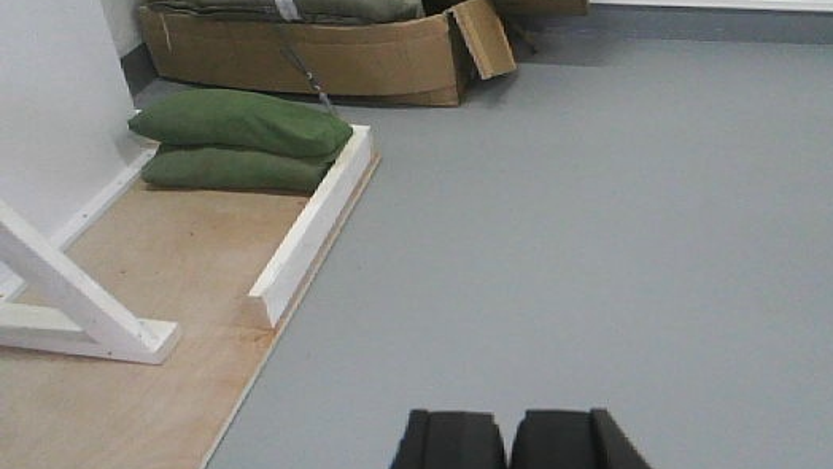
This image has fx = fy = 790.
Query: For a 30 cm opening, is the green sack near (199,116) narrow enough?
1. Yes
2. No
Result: 1. Yes
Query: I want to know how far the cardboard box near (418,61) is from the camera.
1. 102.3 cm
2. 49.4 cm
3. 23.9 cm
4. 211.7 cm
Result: 4. 211.7 cm
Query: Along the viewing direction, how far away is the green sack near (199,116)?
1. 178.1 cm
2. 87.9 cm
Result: 1. 178.1 cm
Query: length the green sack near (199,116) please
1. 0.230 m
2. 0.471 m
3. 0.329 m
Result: 2. 0.471 m
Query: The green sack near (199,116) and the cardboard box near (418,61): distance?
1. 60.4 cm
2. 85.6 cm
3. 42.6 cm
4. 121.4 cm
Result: 1. 60.4 cm
